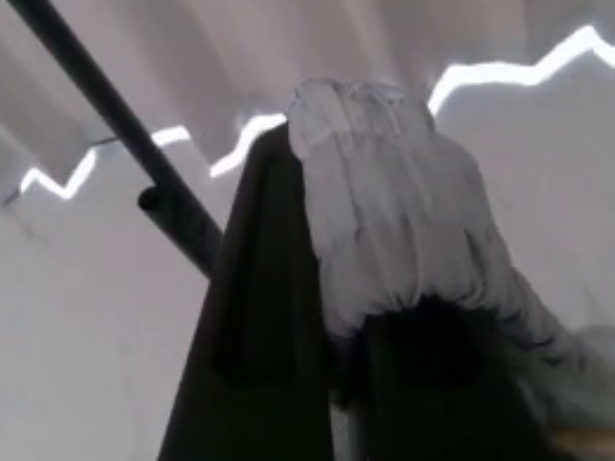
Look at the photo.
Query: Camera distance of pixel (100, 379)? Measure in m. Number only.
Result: 1.43
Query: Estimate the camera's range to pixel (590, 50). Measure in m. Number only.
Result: 1.43
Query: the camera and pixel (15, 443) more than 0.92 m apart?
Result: Yep.
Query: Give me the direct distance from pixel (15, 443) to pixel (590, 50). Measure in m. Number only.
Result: 1.29
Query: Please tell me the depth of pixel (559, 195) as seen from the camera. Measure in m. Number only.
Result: 1.34
